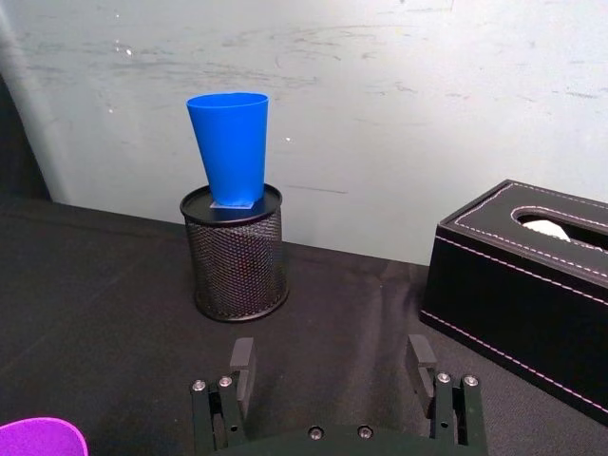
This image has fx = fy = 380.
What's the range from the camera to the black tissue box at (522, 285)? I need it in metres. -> 0.24 m
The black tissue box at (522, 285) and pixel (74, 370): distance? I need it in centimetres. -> 33 cm
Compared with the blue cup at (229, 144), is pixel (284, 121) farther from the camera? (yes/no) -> Yes
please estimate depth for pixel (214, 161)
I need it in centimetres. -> 29 cm
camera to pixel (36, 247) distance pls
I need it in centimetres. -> 44 cm
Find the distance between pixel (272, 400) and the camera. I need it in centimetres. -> 25 cm
